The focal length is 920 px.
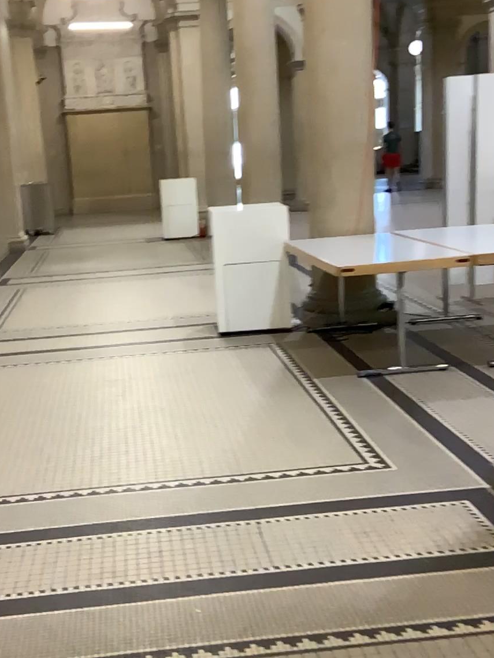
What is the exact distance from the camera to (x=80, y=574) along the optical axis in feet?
10.9

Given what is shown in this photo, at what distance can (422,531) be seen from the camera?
3.55 metres

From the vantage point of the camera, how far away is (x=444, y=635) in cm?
281

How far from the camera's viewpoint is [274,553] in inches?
135

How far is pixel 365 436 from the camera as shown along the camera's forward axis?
4.67 meters

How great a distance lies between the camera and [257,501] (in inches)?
155

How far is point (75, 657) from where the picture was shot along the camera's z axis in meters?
2.75

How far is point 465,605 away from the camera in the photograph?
298cm
